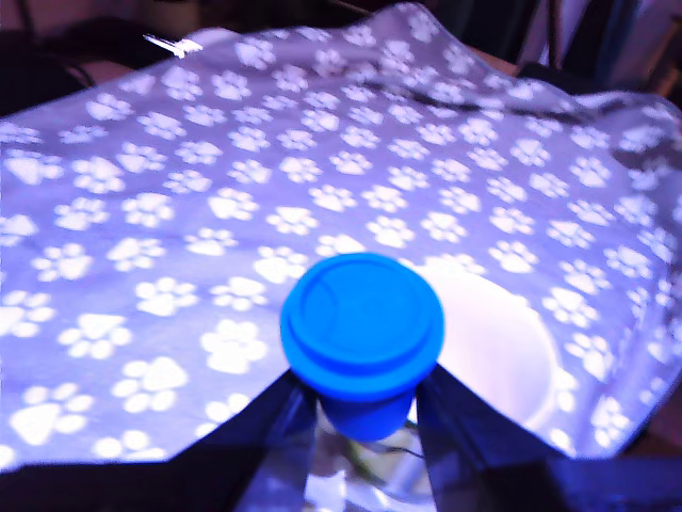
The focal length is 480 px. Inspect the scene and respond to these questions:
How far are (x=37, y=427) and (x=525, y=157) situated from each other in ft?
1.352

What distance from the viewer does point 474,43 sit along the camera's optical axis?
41.13 inches

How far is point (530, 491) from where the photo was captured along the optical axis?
5.8 centimetres

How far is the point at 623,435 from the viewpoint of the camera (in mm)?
304

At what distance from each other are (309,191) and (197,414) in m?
0.193

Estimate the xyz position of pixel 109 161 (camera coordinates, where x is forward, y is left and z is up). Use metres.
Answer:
(0.358, 0.174, 0.073)

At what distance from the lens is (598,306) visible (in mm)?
321

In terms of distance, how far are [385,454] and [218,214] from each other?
0.697ft

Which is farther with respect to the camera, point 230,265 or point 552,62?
point 552,62

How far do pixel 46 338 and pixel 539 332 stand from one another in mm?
245

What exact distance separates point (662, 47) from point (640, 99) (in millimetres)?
1692

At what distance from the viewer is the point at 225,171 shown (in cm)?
37.6

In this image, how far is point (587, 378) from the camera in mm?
278

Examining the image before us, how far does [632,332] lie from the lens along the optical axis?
0.318 m

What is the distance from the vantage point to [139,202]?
0.337 m

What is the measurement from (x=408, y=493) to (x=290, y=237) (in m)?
0.183

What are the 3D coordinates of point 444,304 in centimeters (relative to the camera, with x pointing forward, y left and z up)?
(22.8, -4.8, -2.1)

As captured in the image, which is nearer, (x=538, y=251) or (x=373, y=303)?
(x=373, y=303)

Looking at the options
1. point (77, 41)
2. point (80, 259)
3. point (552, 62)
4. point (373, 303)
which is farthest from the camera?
point (552, 62)

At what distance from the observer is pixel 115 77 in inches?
18.13

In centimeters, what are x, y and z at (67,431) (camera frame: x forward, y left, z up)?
(22.2, 12.7, -7.9)

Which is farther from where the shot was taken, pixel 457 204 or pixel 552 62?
pixel 552 62

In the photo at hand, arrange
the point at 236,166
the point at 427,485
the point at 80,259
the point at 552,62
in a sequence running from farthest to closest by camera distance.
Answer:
the point at 552,62 → the point at 236,166 → the point at 80,259 → the point at 427,485
